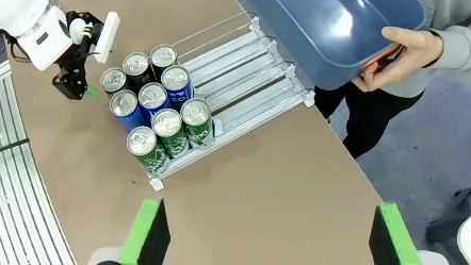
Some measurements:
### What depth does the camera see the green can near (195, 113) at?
64.9 cm

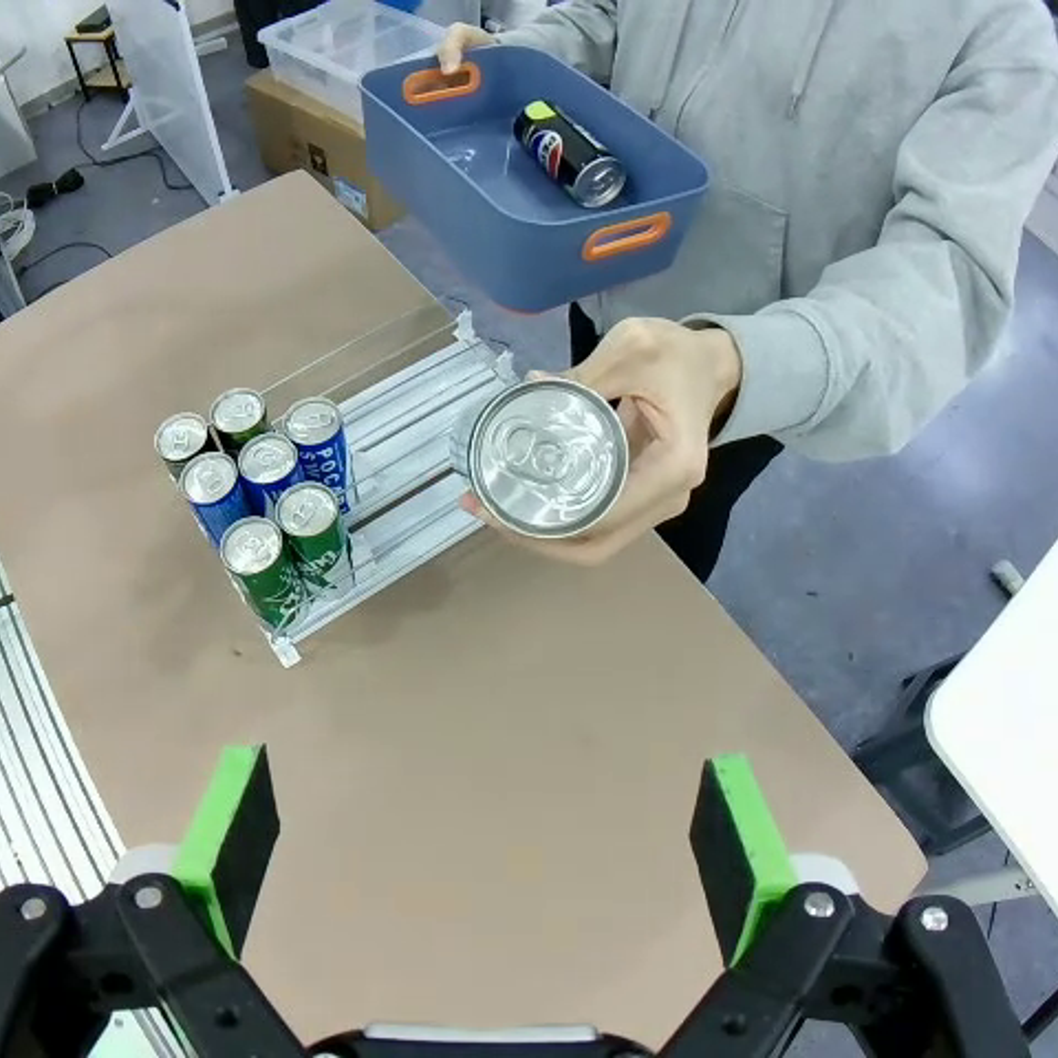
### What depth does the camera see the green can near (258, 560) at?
61.8 cm

